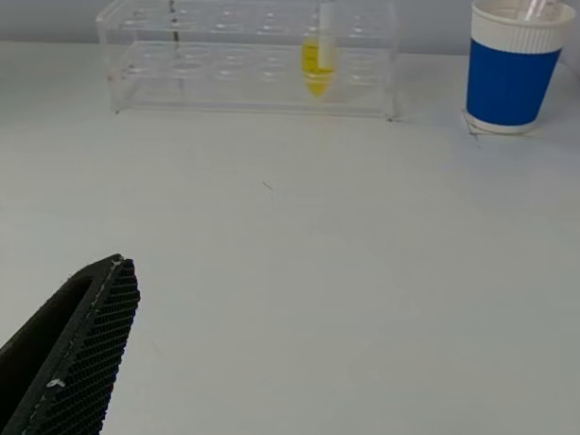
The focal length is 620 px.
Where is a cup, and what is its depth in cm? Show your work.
Location: (517, 43)
Opposite edges: (514, 134), (523, 19)
Span in the image = sqrt((523 - 514)^2 + (134 - 19)^2) = 115 px
True span ≈ 9.0 cm
Depth = focal length * true span / span in the image = 620 * 9.0 / 115 = 48.5 cm
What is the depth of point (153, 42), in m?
0.648
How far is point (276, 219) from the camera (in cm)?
39.3
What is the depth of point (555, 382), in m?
0.292
